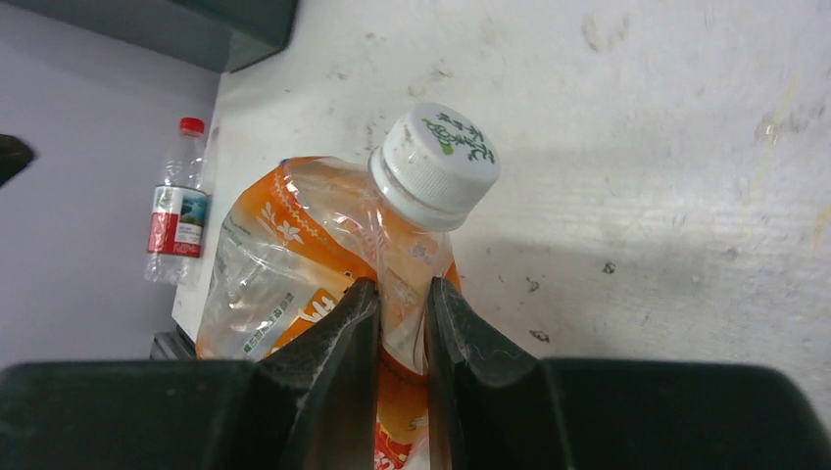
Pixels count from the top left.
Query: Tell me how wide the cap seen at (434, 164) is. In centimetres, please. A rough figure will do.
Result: 3 cm
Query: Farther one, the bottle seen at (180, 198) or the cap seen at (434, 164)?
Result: the bottle
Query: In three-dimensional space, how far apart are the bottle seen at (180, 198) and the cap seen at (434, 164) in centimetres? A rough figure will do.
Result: 54 cm
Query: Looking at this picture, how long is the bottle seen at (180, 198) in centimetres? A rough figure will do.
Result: 23 cm
